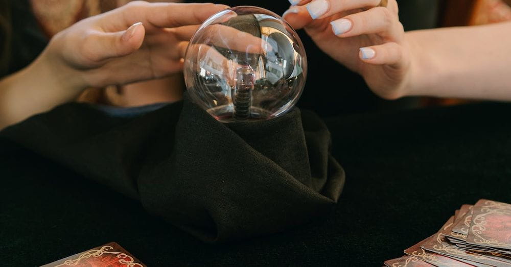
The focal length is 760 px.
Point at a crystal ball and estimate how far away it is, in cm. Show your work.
Position in the image: (245, 65)
Endpoints: (184, 66), (306, 64)
Size in the image = √((306 − 184)² + (66 − 64)²) = 122 px
True size ≈ 10.5 cm
Depth = focal length × true size / size in the image = 760 × 10.5 / 122 = 65.4 cm
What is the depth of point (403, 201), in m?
0.72
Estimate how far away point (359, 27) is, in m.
0.68
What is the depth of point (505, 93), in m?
0.89
